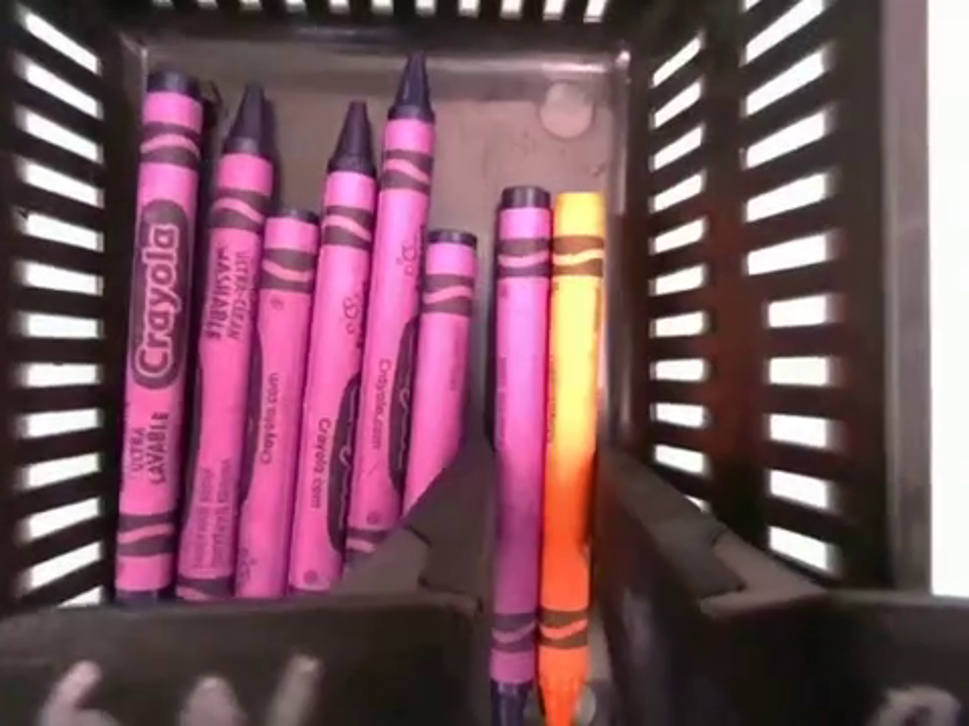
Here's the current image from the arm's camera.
The three-part move needed to put the fingertips on the orange crayon at column 580, row 208 is 0.5 cm to the right, 4.2 cm up and 1.5 cm forward.
Along the gripper's own axes, the pink-purple crayon at column 287, row 263 is offset from the fingertips by 4.5 cm to the left, 3.3 cm up and 1.6 cm forward.
Reaching the purple crayon at column 334, row 382 means the fingers travel 3.6 cm to the left, 1.4 cm up and 0.7 cm forward.
